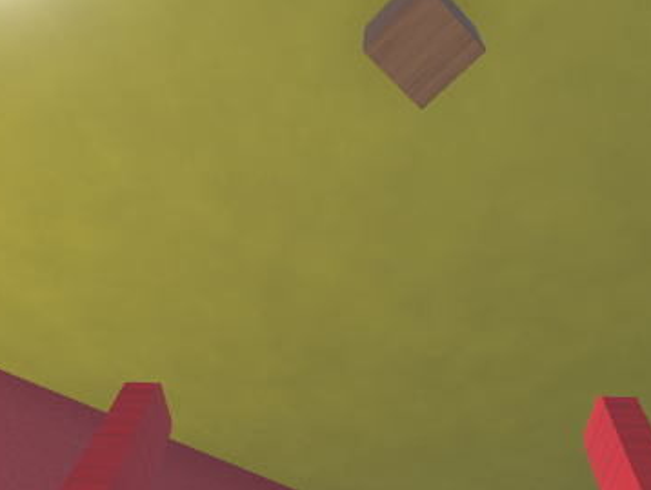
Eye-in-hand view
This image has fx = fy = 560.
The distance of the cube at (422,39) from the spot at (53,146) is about 12.9in.
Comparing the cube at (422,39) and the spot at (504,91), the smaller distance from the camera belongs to the cube at (422,39).
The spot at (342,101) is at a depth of 17.8in.
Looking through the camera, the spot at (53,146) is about 19.6in away.
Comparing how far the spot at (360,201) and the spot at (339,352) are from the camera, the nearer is the spot at (360,201).
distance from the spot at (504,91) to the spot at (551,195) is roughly 4.2in
